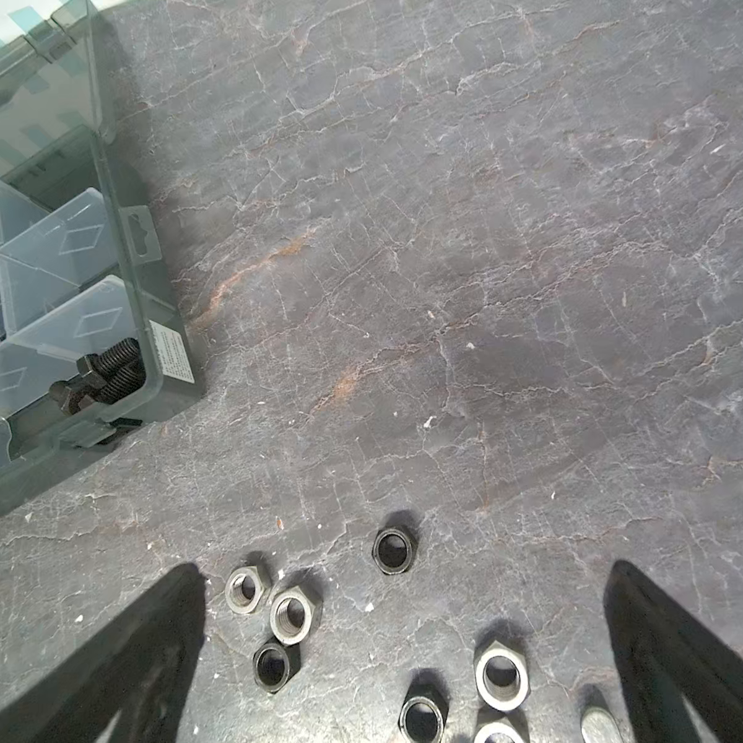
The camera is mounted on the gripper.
Q: Tell me whether the silver nut @ 499,669 is left or right of the end effector.
[A] right
[B] left
A: A
Q: How far apart are the jaw tips and the white barcode sticker?
[A] 219 millimetres
[B] 347 millimetres
[C] 138 millimetres
A: A
Q: If I want the jaws centered on the silver nut @ 499,669 vertically in the wrist view, how far up or down do I go?
[A] 125 millimetres down
[B] 125 millimetres up
A: A
Q: if the hand moves 100 millimetres straight ahead, does it still fall short of the silver nut @ 499,669
[A] Yes
[B] No
A: B
